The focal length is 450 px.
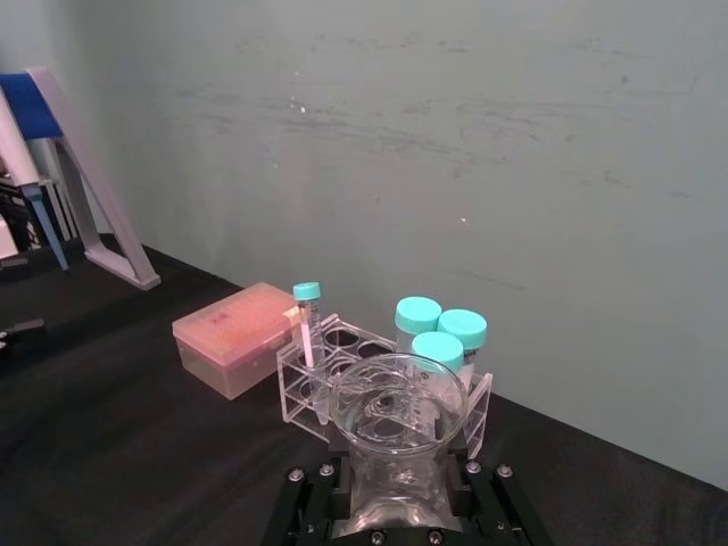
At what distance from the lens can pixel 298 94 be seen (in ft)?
2.558

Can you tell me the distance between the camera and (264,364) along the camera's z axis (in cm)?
43.2

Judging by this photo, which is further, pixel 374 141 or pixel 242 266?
pixel 242 266

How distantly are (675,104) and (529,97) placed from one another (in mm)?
157

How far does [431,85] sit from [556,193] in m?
0.230

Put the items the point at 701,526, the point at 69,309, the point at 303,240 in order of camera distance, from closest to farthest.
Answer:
the point at 701,526, the point at 69,309, the point at 303,240

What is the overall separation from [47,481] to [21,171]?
328mm

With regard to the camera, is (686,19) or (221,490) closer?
(221,490)

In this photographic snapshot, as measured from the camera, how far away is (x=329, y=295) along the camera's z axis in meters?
0.930

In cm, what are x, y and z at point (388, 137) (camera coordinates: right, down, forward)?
(4.0, -21.6, 70.5)

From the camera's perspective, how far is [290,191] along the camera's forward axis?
0.883 metres

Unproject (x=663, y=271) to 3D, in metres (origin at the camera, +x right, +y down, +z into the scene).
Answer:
(0.370, -0.003, 0.547)

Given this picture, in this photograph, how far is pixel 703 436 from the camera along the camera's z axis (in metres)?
0.593

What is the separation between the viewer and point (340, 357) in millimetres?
388

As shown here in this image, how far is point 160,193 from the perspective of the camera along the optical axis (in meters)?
1.186

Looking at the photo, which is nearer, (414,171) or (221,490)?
(221,490)

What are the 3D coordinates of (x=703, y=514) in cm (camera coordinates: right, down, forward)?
(24.1, 17.1, 31.6)

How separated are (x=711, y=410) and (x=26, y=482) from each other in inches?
29.47

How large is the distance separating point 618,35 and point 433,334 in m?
0.427

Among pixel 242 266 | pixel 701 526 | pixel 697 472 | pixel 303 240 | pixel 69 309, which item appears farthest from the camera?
pixel 242 266

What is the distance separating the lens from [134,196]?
1276 millimetres

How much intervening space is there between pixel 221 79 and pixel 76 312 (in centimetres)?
54.9

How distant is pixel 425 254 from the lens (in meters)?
0.746
